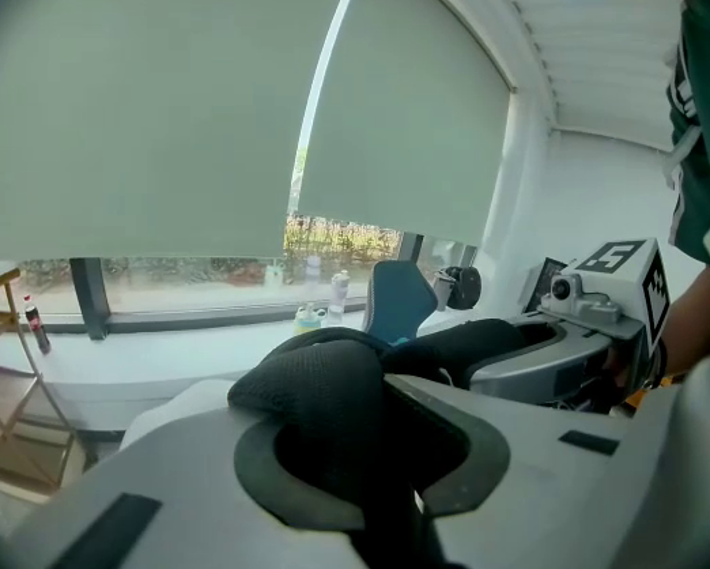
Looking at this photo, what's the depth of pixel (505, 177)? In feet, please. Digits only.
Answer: 5.4
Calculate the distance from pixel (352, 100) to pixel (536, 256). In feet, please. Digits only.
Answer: 10.0
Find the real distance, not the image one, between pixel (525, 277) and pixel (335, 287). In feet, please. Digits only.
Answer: 9.6
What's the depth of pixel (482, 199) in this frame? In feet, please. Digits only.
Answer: 5.3
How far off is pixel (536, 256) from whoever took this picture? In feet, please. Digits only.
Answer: 7.5
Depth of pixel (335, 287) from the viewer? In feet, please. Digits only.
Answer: 3.4
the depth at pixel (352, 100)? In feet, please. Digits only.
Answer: 2.4
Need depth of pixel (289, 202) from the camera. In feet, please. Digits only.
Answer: 2.5
